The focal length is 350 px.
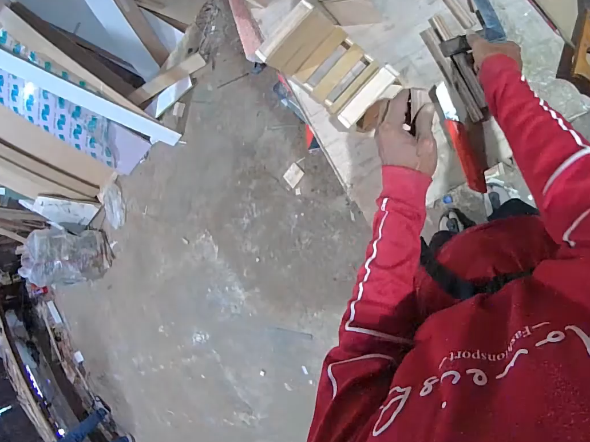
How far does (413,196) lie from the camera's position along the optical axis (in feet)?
1.294

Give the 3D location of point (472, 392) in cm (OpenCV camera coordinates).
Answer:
(11.4, 12.2, 20.1)

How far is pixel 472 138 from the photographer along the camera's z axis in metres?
0.508

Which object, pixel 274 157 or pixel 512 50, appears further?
pixel 274 157

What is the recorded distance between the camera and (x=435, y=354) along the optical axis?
0.906 feet

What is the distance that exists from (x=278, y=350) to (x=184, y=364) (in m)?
0.741

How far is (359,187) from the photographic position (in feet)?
2.064

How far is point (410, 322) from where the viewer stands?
0.365 meters

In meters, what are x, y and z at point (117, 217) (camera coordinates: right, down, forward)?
(-1.200, -0.003, 2.129)

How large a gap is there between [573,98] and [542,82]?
63 millimetres

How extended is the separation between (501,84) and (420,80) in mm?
188

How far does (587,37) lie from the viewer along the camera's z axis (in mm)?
355

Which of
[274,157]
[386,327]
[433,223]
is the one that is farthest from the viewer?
[274,157]

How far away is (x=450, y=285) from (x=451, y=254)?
0.092 m

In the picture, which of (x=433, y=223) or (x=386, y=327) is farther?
(x=433, y=223)

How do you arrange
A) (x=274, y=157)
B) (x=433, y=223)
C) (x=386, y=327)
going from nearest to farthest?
(x=386, y=327), (x=433, y=223), (x=274, y=157)

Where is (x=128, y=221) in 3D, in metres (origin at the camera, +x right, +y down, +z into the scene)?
(-1.103, 0.019, 2.123)

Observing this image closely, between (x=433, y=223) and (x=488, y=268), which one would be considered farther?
(x=433, y=223)

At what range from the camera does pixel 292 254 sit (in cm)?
156.5

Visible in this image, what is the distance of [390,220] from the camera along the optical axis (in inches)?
15.88

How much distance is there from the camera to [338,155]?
62.8 centimetres

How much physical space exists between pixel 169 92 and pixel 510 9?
5.650ft

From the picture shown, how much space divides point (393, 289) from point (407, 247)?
0.054 metres
